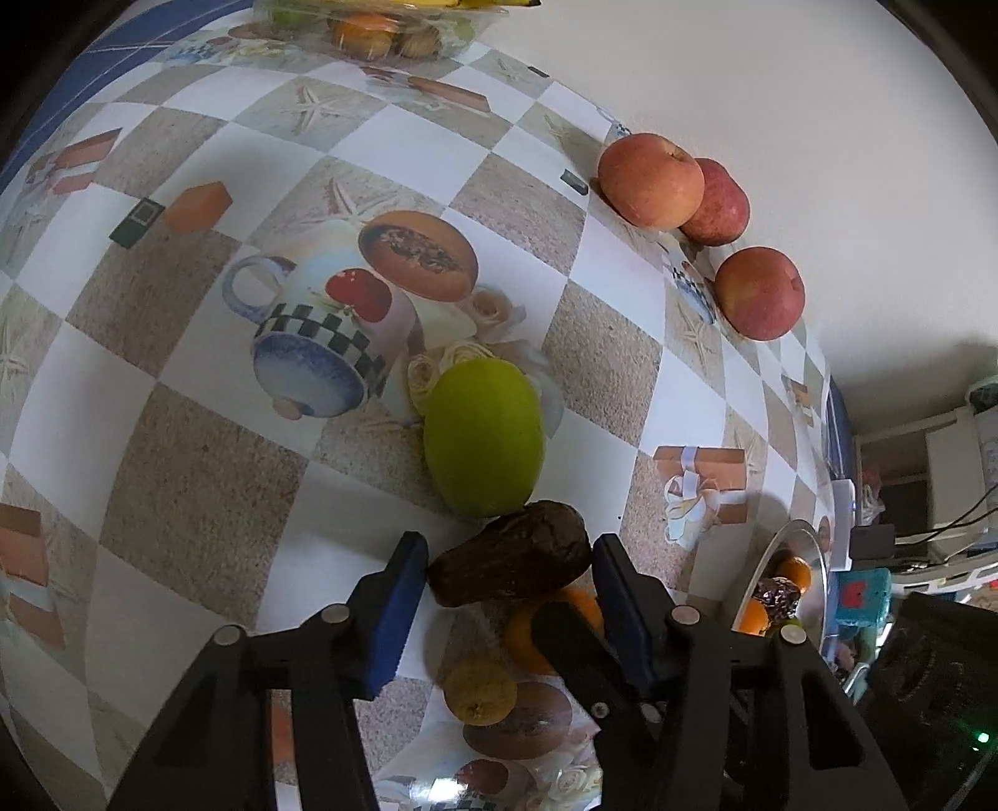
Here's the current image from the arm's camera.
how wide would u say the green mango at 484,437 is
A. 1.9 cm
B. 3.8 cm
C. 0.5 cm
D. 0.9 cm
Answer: B.
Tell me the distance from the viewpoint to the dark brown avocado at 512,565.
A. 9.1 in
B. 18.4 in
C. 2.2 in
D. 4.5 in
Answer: D.
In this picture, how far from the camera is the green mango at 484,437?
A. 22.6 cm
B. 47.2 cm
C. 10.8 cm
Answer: C.
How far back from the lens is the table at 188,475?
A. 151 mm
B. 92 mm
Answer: B.
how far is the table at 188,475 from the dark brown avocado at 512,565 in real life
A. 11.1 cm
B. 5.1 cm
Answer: A.
